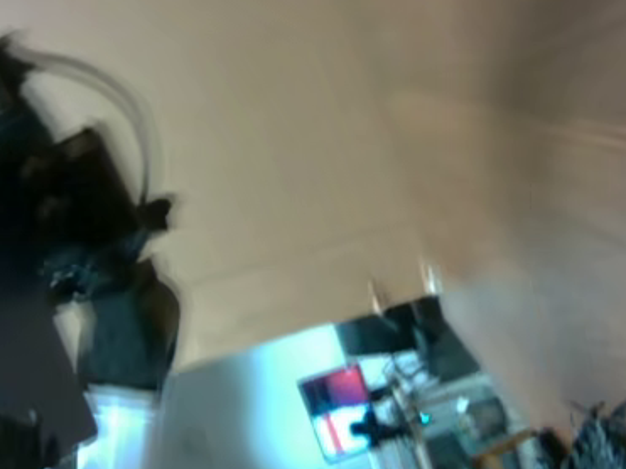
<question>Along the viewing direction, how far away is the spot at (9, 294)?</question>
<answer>0.247 m</answer>
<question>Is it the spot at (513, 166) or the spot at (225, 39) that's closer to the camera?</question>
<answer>the spot at (513, 166)</answer>
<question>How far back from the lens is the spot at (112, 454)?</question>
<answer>0.378 m</answer>
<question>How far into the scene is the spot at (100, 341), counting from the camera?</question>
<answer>0.356 m</answer>
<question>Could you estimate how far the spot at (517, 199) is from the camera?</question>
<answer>0.437 m</answer>
